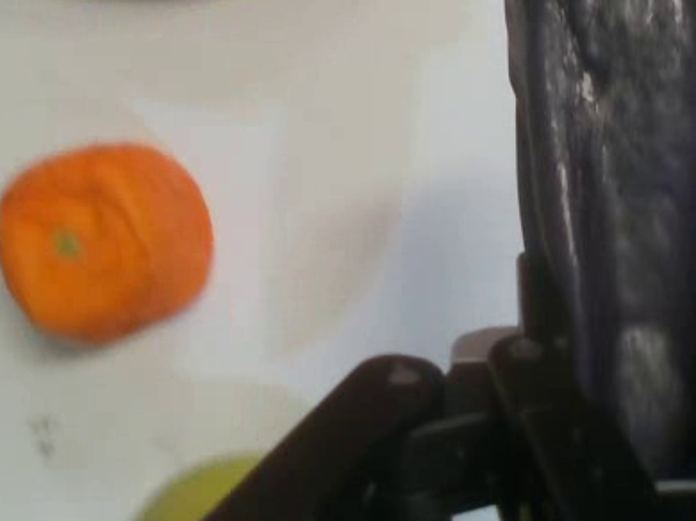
- Which way should the orange toy slide to get farther from the centre of the photo, right or left?
= left
- If a depth cutoff kept only the closer of the orange toy and the long dark eggplant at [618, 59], would the orange toy be cut out?
= yes
- Going from the top of the image toward the bottom, which do you get to later: the long dark eggplant or the orange toy?
= the orange toy
- In a photo editor, should I drag the orange toy right or left to bring it horizontally closer to the long dark eggplant?
= right
- Turning the image 90 degrees clockwise, in which half would the long dark eggplant land, bottom or top?
= bottom
- With y pointing up, when moving the mouse from the long dark eggplant to the orange toy, is the vertical offset negative or positive?
= negative
